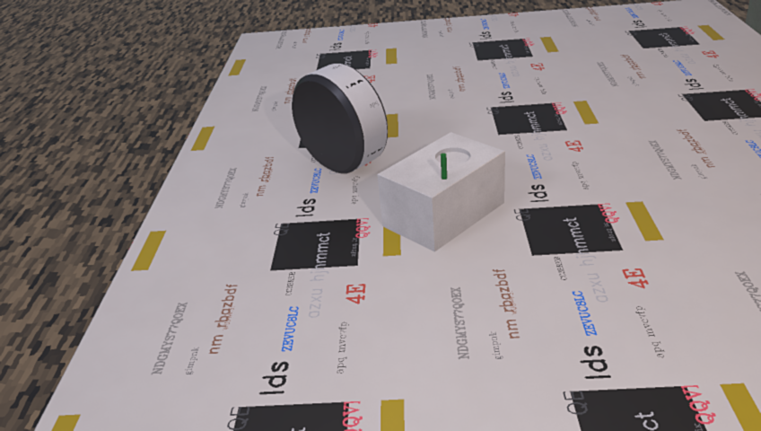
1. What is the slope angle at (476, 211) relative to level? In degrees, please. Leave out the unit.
90
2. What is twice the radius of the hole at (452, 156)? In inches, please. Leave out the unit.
1.0
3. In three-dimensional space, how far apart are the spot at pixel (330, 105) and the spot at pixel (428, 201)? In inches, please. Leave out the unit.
5.1
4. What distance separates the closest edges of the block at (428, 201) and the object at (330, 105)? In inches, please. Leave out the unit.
1.9
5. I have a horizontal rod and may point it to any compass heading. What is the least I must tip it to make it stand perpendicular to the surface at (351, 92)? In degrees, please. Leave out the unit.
50
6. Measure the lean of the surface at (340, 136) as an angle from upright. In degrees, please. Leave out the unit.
0
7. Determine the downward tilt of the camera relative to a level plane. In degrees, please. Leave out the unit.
33
